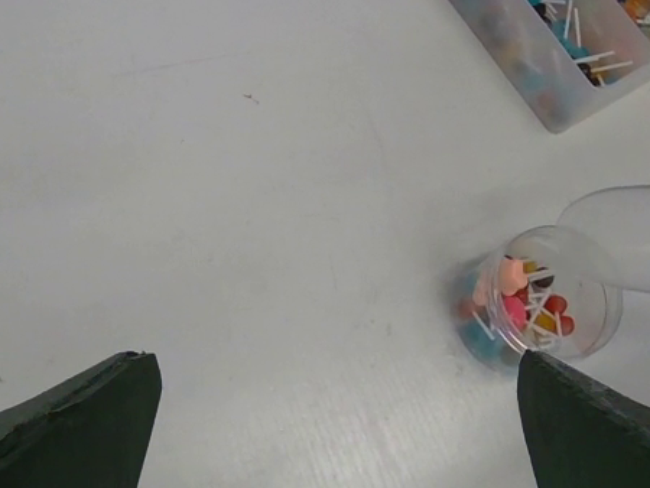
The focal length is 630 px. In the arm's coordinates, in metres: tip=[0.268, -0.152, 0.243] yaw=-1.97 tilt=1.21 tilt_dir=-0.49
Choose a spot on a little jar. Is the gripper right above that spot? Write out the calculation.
Little jar: at (525, 308)
Spot straight below the gripper: (239, 441)
Error right in the picture: about 0.165 m
Error up in the picture: about 0.082 m
Picture right, in the arm's axes = (cos(yaw), sin(yaw)) = (cos(-1.97), sin(-1.97)) = (-0.389, -0.921)
Picture up, in the arm's axes = (-sin(yaw), cos(yaw)) = (0.921, -0.389)
Move = error right * picture right + error up * picture up = 0.165 * (-0.389, -0.921) + 0.082 * (0.921, -0.389) = (0.011, -0.184) m
Target = tip + move = (0.268, -0.152) + (0.011, -0.184) = (0.279, -0.336) m
Distance to move = sqrt(0.011^2 + (-0.184)^2) = 0.184 m
Lined up (within 0.02 m)? 0.184 >= 0.02, so no
